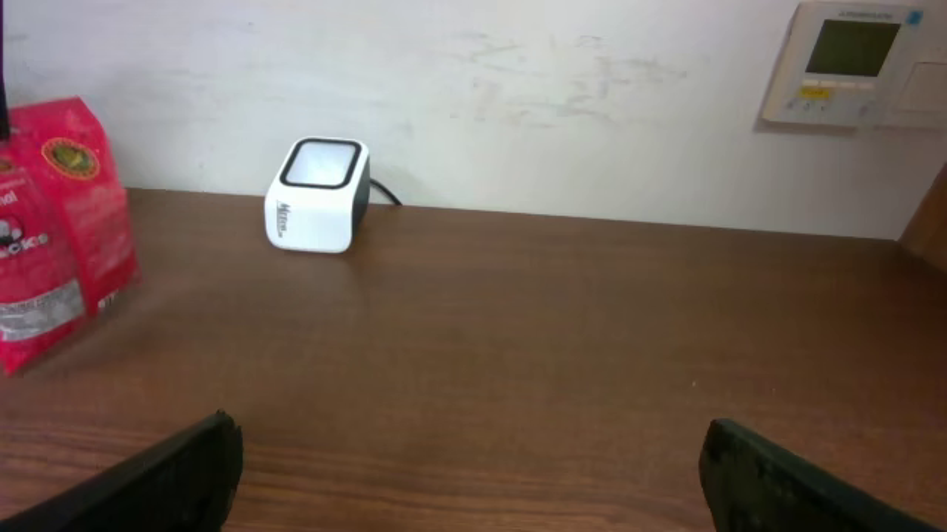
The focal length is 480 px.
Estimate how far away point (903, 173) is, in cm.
59.6
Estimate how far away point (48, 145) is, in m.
0.295
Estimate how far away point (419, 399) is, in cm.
33.2
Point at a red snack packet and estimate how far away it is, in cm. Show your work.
Pixel: (67, 250)
Edges: (69, 99), (69, 334)
Size in the image = 334 - 99 = 235 px
True size ~ 16.2 cm
Depth = focal length * true size / size in the image = 480 * 16.2 / 235 = 33.1 cm
